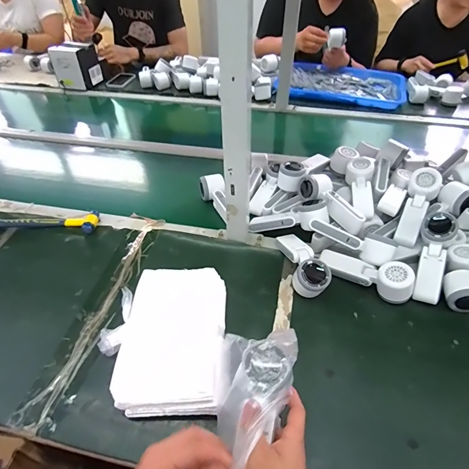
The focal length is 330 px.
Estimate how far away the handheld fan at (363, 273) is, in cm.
60.3
